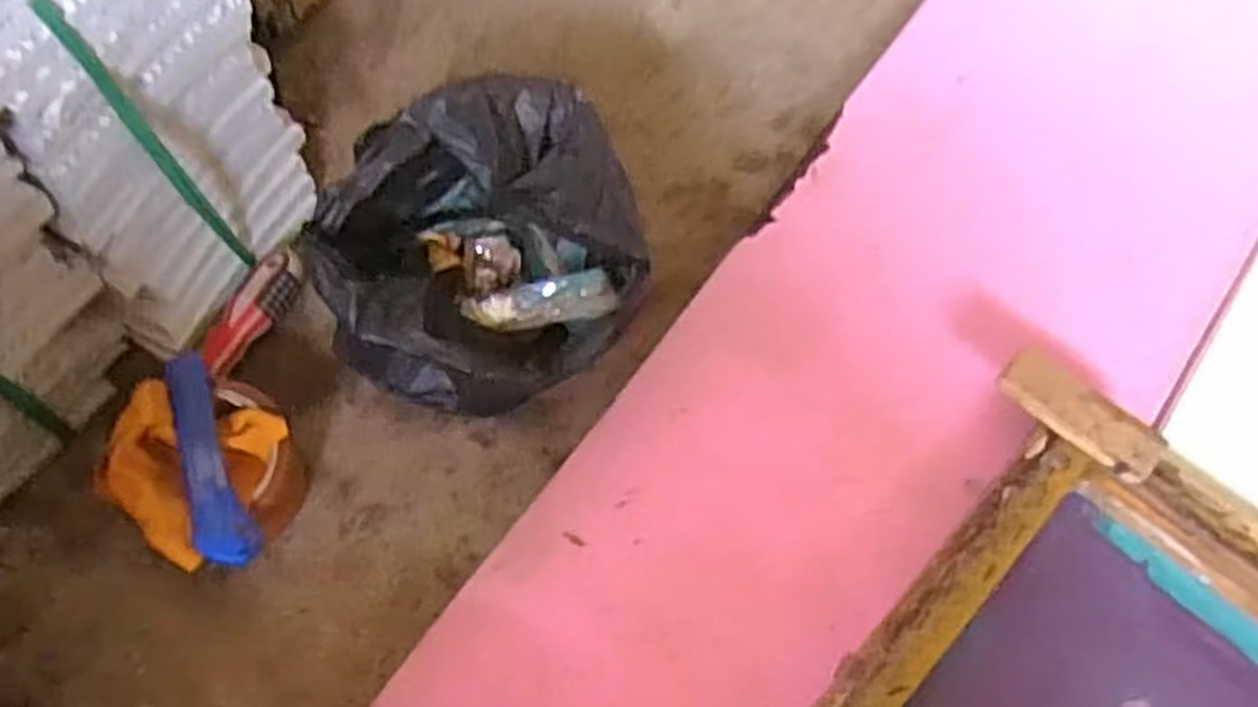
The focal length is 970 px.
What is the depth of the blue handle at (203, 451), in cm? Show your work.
Opposite edges: (171, 359), (237, 567)
Actual size ≈ 12.1 cm
Size in pixels = √((237 − 171)² + (567 − 359)²) = 218 px
Distance from the camera = focal length × actual size ÷ size in pixels = 970 × 12.1 ÷ 218 = 53.8 cm
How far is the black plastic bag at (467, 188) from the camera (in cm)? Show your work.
Opposite edges: (301, 248), (649, 250)
Actual size ≈ 20.1 cm
Size in pixels = √((649 − 301)² + (250 − 248)²) = 348 px
Distance from the camera = focal length × actual size ÷ size in pixels = 970 × 20.1 ÷ 348 = 56.0 cm
